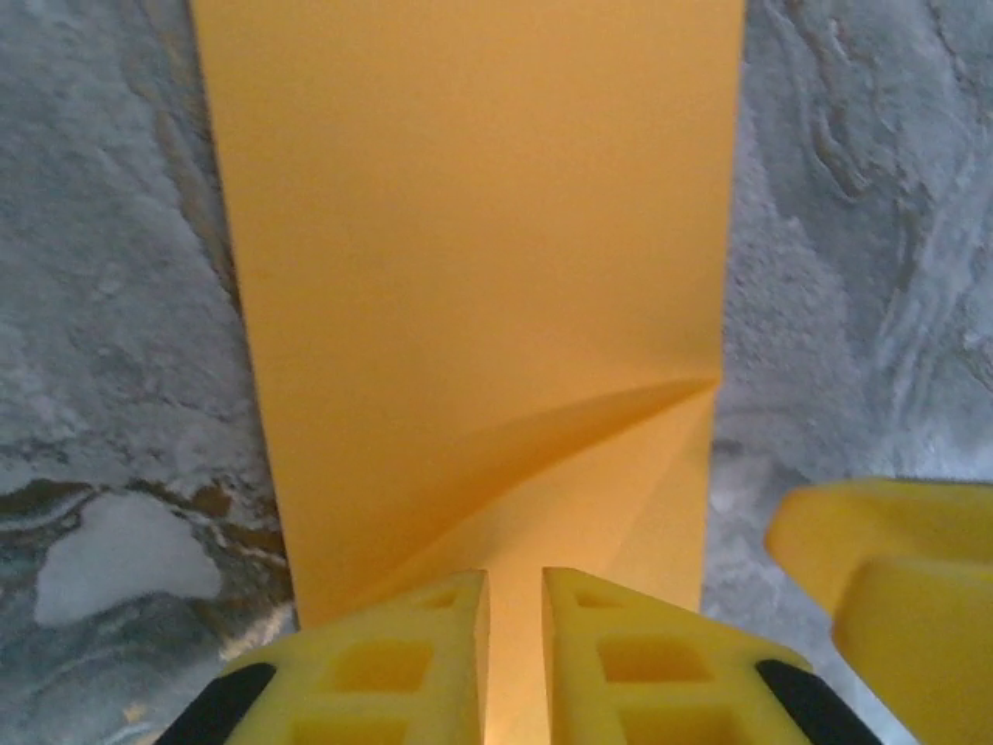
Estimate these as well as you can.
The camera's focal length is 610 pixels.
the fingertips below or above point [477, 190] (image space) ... Below.
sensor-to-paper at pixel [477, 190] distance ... 10 cm.
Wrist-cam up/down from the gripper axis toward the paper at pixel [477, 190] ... Up.
